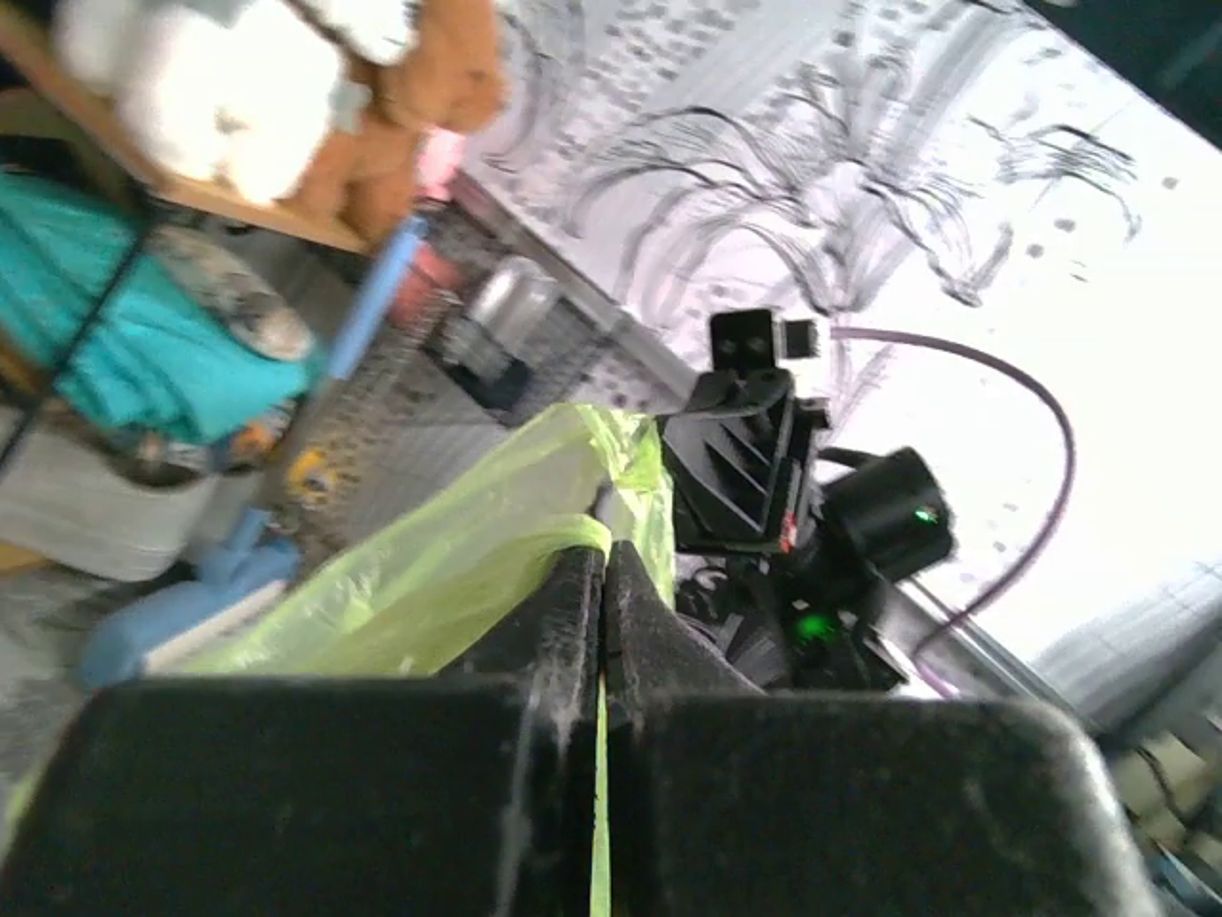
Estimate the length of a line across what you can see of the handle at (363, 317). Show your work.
Real size ≈ 15.5 cm
Edge pixels: (333, 379), (414, 217)
Size in pixels = sqrt((414 - 333)^2 + (379 - 217)^2) = 181 px
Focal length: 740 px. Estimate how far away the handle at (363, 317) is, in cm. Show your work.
Depth = focal length * real size / size in pixels = 740 * 15.5 / 181 = 63.4 cm
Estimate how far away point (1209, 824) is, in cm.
59.7
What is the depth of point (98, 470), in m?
0.57
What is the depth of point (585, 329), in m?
0.84
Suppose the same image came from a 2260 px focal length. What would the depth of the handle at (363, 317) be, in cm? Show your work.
Depth = focal length * real size / size in pixels = 2260 * 15.5 / 181 = 193.5 cm
